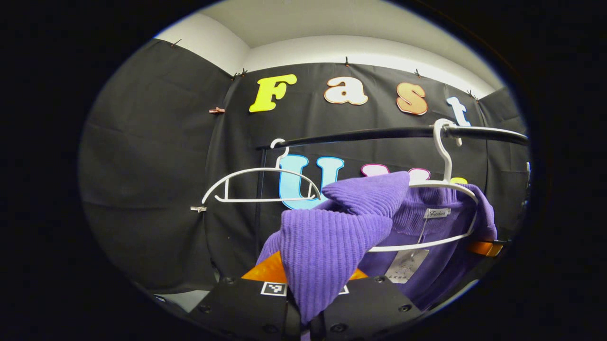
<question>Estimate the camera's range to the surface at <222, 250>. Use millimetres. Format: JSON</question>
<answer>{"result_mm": 809}</answer>
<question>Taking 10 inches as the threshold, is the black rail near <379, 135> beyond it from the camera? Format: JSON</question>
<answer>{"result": false}</answer>
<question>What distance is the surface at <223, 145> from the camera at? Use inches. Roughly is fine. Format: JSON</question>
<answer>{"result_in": 36}</answer>
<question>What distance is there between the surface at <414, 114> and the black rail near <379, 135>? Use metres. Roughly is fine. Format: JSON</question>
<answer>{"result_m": 0.66}</answer>
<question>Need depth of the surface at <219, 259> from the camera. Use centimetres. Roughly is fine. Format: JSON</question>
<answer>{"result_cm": 80}</answer>
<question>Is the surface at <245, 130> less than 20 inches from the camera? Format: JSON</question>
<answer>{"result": false}</answer>
